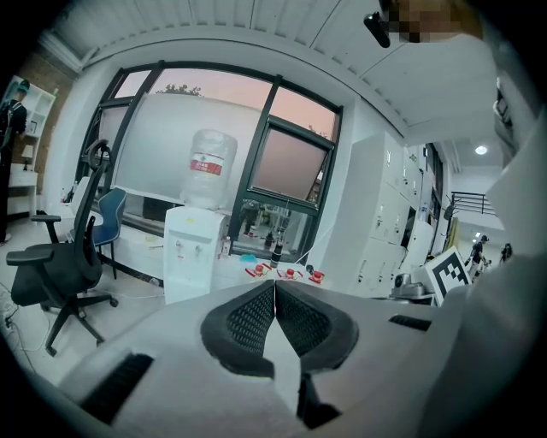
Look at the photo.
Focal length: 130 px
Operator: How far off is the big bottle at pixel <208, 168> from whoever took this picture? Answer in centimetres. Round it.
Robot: The big bottle at pixel <208, 168> sits about 62 centimetres away.
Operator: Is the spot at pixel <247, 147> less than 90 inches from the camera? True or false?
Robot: true
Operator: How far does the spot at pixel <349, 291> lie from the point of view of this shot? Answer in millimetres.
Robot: The camera is 848 millimetres from the spot at pixel <349, 291>.
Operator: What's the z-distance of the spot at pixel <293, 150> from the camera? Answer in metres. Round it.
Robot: Maybe 1.39 metres.
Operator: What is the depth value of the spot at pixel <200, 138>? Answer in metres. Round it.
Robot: Approximately 0.59 metres.
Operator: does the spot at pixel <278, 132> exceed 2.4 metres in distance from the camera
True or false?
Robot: false
